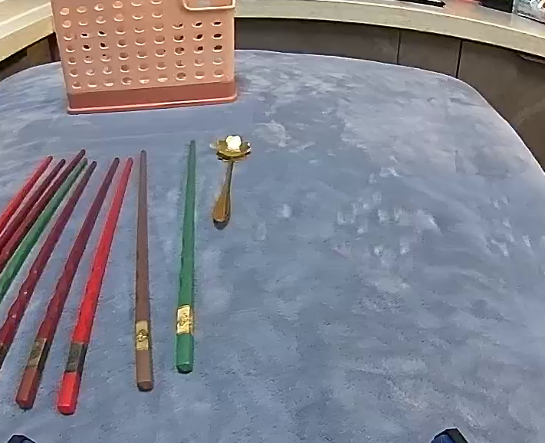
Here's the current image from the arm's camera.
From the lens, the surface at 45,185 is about 35 centimetres away.
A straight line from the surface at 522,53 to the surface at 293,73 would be 52 centimetres long.
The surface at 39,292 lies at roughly 26 centimetres from the camera.
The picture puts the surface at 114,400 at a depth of 20 centimetres.
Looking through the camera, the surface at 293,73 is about 59 centimetres away.
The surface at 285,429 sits 19 centimetres from the camera.
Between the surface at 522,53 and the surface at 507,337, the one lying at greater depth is the surface at 522,53.
